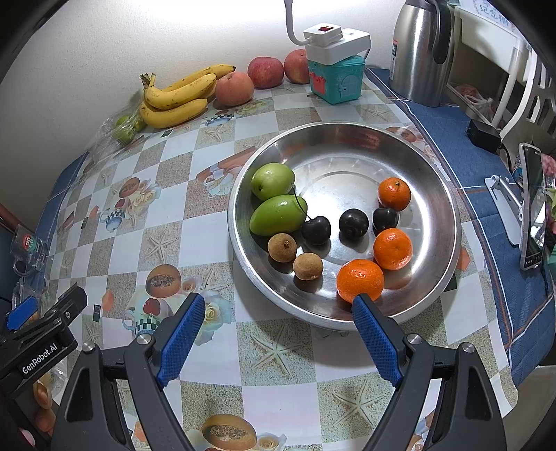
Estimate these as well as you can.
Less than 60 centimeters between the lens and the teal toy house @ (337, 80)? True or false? true
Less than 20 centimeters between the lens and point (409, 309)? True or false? true
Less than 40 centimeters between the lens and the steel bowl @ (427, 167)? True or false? true
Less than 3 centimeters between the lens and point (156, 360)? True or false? false
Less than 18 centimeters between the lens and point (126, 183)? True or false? false
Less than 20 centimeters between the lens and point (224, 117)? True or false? false
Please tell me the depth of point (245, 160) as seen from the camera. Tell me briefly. 26.9 centimeters from the camera.
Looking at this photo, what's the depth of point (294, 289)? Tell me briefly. It's 18.2 centimeters away.
